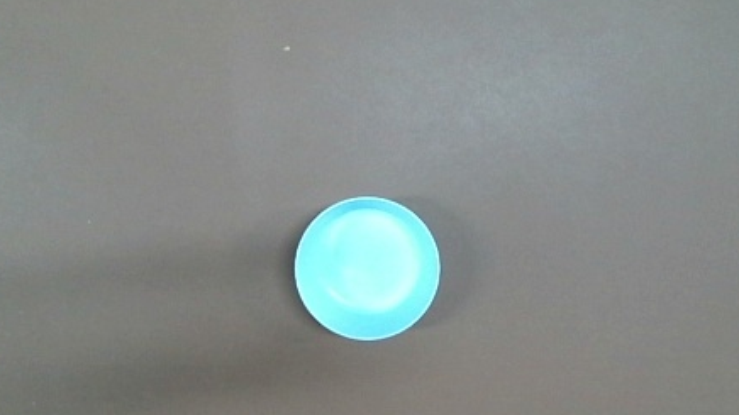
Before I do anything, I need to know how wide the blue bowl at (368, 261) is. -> 12.6 cm.
